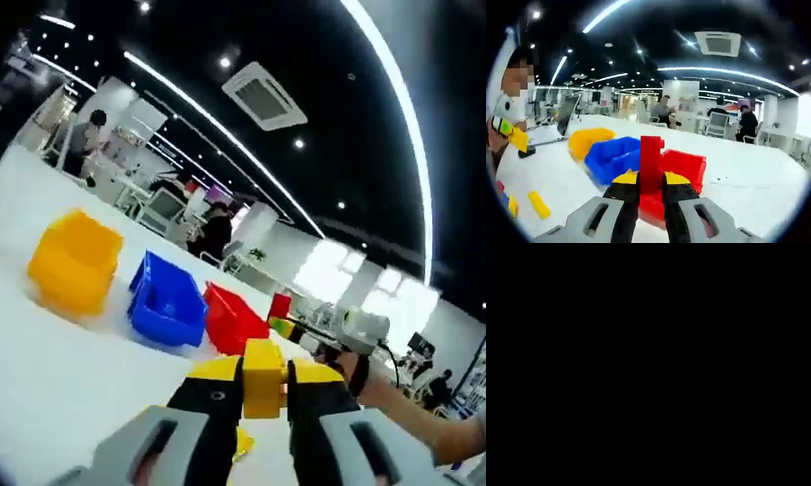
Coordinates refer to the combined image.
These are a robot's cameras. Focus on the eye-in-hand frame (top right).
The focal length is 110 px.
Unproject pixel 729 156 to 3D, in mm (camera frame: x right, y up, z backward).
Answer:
(382, -168, -395)

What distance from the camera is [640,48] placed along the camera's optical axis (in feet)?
8.58

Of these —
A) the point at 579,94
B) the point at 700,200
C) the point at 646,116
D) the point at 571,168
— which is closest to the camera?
the point at 700,200

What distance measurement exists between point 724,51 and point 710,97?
3309 millimetres

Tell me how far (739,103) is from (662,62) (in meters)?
2.89

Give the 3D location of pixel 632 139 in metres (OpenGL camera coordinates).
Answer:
(-0.061, -0.058, -0.352)

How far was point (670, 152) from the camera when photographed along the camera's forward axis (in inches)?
10.87

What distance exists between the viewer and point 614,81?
4.84 m

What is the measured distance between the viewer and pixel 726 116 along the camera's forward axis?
191.4 centimetres

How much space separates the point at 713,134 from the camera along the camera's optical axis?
2147 millimetres

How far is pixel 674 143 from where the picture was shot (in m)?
0.58

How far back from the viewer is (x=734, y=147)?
51.6 cm

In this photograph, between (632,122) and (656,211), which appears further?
(632,122)

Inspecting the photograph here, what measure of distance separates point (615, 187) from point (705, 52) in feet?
9.48

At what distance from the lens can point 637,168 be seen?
275 mm

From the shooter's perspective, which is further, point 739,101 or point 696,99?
point 696,99

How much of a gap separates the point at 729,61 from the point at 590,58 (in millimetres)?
4713
